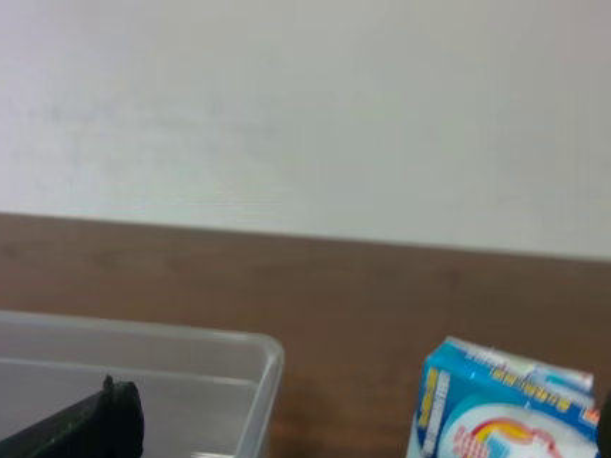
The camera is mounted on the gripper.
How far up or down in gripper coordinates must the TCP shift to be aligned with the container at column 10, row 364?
4.2 inches down
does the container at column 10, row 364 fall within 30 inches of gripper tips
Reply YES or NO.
YES
